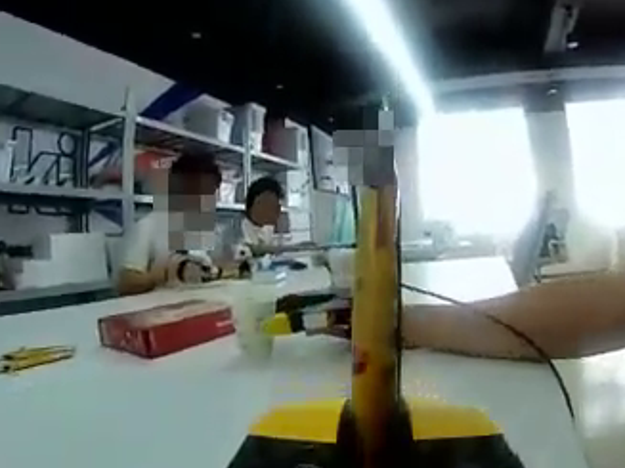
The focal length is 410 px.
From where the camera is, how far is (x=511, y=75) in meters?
4.169

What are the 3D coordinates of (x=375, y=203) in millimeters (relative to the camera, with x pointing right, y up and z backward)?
(16, 8, -102)

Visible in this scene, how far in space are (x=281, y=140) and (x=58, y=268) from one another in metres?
3.315

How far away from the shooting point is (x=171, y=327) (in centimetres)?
60.4

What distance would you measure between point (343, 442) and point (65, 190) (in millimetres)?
2471

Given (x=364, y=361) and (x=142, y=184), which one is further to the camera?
(x=142, y=184)

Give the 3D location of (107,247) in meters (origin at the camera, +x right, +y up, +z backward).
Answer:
(-1.339, -0.100, -2.386)

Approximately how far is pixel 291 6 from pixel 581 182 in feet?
13.052

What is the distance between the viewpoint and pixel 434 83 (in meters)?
4.656

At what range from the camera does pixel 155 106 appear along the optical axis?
3517mm

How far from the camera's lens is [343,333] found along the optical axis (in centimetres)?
59.2

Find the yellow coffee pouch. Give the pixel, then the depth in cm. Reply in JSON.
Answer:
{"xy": [375, 379], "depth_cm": 9.5}

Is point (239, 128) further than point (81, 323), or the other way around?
point (239, 128)

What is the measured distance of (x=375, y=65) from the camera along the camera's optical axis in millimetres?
4203

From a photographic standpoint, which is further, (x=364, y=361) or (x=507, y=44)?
(x=507, y=44)

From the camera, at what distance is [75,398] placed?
0.382 meters

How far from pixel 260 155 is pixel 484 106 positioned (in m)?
2.996

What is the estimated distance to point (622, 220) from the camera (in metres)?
3.951
